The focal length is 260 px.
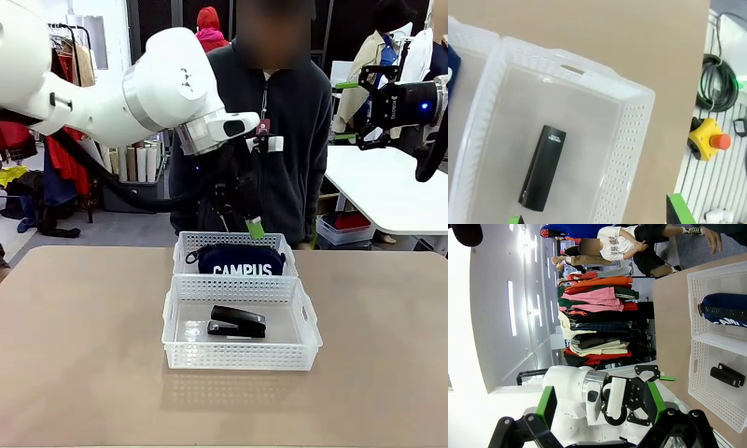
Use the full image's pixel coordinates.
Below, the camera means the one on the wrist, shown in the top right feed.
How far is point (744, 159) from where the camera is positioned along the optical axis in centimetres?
66.8

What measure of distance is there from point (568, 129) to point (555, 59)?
112 millimetres

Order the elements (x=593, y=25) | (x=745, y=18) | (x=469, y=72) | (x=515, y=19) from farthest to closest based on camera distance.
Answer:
(x=745, y=18) → (x=593, y=25) → (x=515, y=19) → (x=469, y=72)

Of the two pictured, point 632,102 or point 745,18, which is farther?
point 745,18

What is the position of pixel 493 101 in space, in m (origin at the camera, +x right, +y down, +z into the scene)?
(-0.142, -0.017, 0.336)

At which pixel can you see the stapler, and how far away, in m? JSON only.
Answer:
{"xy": [542, 168], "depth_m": 0.318}

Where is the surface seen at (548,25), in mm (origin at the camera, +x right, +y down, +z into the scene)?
(-74, -136, 382)

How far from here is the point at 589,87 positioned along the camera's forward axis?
1.267 ft

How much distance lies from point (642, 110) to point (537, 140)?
155 mm

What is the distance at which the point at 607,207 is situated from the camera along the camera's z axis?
352 mm

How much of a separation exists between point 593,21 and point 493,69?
0.630 ft

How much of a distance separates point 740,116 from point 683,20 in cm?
36.0

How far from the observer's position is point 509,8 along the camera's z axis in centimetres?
36.3

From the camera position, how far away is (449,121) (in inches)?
12.75

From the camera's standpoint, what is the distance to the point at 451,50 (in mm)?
282

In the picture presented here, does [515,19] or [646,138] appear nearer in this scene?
[515,19]

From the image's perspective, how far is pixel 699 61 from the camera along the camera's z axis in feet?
1.551

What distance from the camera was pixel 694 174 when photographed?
608 millimetres
